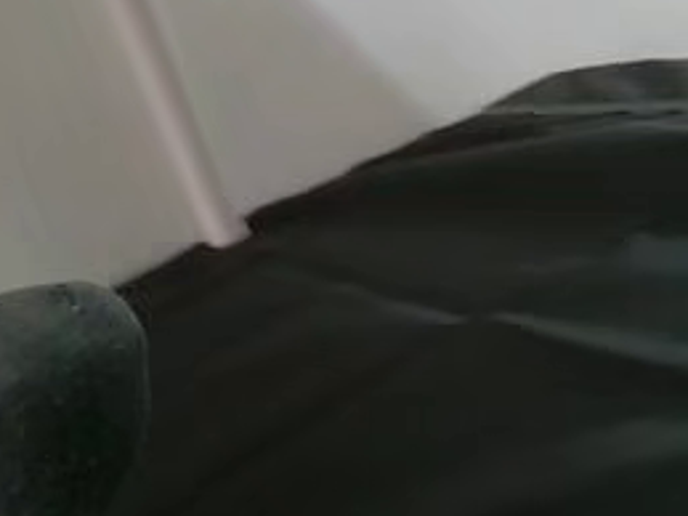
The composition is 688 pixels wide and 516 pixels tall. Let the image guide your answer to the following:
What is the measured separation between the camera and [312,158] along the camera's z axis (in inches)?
31.63

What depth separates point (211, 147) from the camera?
75.6 centimetres

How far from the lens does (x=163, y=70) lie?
2.273 ft

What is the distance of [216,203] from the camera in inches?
28.83

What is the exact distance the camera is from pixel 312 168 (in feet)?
2.640

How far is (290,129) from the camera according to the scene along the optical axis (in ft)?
2.600

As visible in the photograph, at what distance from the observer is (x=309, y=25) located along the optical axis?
2.587 feet

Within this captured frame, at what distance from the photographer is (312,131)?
80.0 centimetres
